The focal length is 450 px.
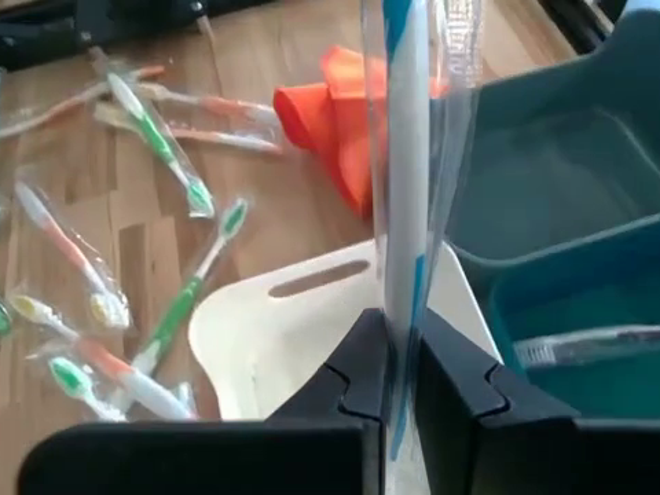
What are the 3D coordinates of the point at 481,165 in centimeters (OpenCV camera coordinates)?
(11.3, -6.1, 32.7)

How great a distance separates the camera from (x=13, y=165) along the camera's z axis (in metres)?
0.395

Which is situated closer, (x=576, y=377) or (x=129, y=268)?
(x=576, y=377)

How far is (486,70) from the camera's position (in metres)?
0.375

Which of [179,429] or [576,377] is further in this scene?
[576,377]

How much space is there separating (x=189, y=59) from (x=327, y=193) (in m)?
0.207

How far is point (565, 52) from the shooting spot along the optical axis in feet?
1.210

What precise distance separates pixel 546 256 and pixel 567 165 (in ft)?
0.464

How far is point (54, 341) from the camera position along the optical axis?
315 mm

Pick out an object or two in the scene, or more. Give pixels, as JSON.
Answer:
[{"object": "clear plastic wrapper", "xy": [404, 153]}]

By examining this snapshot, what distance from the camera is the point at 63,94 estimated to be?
0.428m

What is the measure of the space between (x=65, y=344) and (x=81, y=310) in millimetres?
24

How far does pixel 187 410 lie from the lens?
269 millimetres

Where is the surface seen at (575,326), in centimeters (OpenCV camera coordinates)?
(15.3, 4.9, 26.9)

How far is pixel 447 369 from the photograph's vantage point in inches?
2.82

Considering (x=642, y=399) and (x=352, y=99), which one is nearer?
(x=642, y=399)

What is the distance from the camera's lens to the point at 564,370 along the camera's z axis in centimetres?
26.0

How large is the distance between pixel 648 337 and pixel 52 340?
1.213ft
